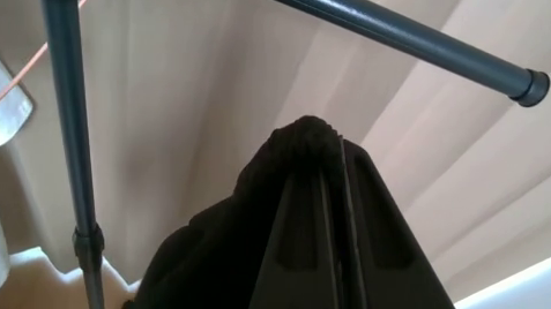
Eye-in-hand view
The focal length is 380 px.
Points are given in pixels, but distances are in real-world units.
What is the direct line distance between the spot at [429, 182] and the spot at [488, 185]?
approximately 11.4 cm
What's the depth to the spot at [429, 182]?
approximately 70.8 cm
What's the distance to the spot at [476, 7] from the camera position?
approximately 44.9 cm
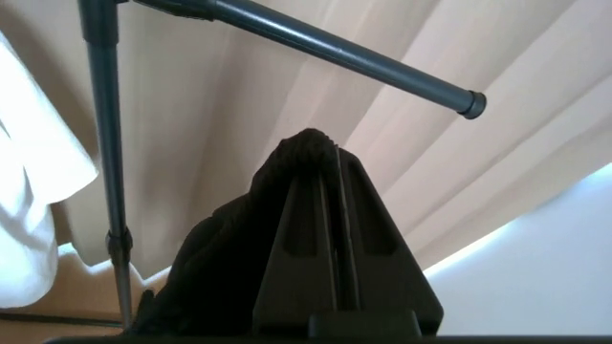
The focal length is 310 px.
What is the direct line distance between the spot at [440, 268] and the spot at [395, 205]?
approximately 46.1 cm
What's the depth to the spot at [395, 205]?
approximately 84.5 cm
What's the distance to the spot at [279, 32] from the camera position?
approximately 20.8 cm
